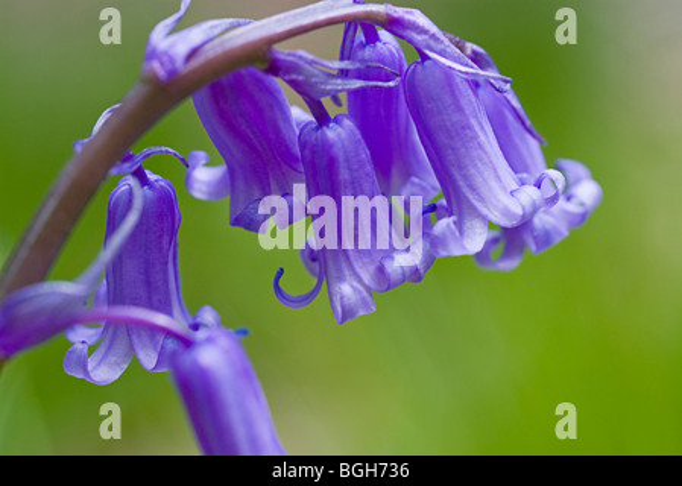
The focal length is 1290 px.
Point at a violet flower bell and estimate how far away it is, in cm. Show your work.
Location: (526, 170)
Edges: (477, 46), (550, 246)
Span in pixels = sqrt((550 - 477)^2 + (246 - 46)^2) = 213 px
Physical span: about 1.8 cm
Depth = focal length * physical span / span in pixels = 1290 * 1.8 / 213 = 10.9 cm
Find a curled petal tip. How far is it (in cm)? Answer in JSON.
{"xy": [298, 298], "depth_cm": 10.0}
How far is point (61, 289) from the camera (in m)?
0.08
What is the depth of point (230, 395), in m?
0.08
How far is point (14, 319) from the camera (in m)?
0.08
